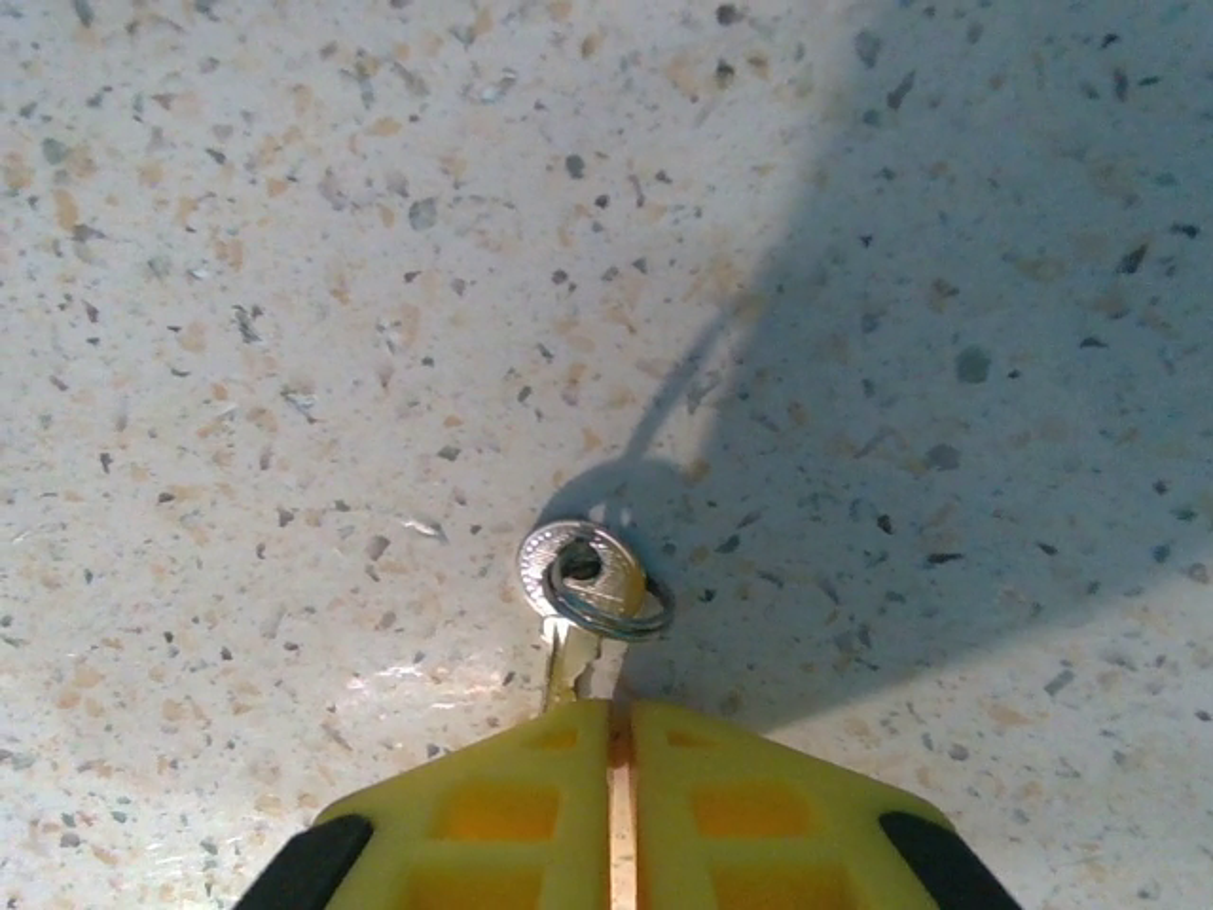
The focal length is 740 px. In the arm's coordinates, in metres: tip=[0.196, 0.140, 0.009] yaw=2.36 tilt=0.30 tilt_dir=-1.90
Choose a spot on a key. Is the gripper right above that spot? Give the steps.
Key: pixel (571, 575)
Where the gripper would land: (620, 735)
Offset right in the picture: about -0.006 m
Offset up in the picture: about 0.021 m
Picture right, in the arm's axes = (cos(yaw), sin(yaw)) = (cos(2.36), sin(2.36)) = (-0.710, 0.704)
Picture up, in the arm's axes = (-sin(yaw), cos(yaw)) = (-0.704, -0.710)
Move = offset right * picture right + offset up * picture up = -0.006 * (-0.710, 0.704) + 0.021 * (-0.704, -0.710) = (-0.011, -0.019) m
New position = tip + move = (0.196, 0.140) + (-0.011, -0.019) = (0.185, 0.121) m
Distance to move = sqrt((-0.011)^2 + (-0.019)^2) = 0.022 m
Lined up (within 0.02 m)? 0.022 >= 0.02, so no
